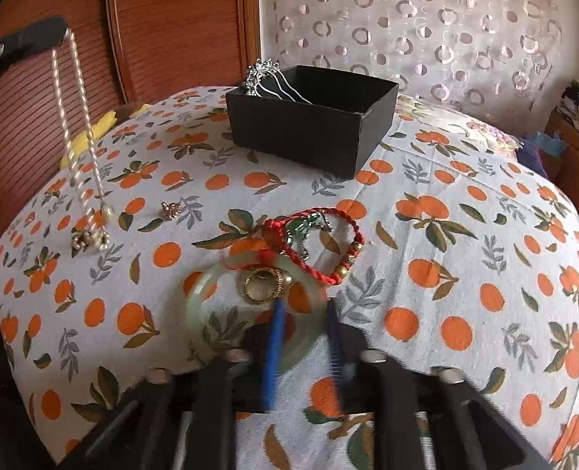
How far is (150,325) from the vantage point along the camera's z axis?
0.125 meters

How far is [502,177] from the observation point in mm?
208

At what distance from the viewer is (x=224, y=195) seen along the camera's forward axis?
194 millimetres

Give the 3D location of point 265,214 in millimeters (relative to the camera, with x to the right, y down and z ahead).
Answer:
(-17, -14, 178)

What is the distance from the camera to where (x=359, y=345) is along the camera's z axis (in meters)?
0.083

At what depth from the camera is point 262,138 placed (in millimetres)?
218

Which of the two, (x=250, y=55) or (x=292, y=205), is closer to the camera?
(x=292, y=205)

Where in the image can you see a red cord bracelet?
[327,246]

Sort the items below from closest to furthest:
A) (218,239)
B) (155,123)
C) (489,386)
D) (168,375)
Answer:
(168,375)
(489,386)
(218,239)
(155,123)

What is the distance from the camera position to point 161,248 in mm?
162

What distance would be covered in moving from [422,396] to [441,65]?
211.8 centimetres

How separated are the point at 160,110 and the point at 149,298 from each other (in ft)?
1.160

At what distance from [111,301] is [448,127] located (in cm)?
118.9

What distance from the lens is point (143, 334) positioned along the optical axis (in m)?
0.121

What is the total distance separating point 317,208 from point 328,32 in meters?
2.145

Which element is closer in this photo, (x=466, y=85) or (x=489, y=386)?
(x=489, y=386)

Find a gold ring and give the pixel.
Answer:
(264, 287)

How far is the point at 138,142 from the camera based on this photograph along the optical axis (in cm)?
28.1

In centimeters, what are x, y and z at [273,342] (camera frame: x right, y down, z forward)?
(-0.6, 3.8, 8.7)

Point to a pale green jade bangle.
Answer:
[203,287]
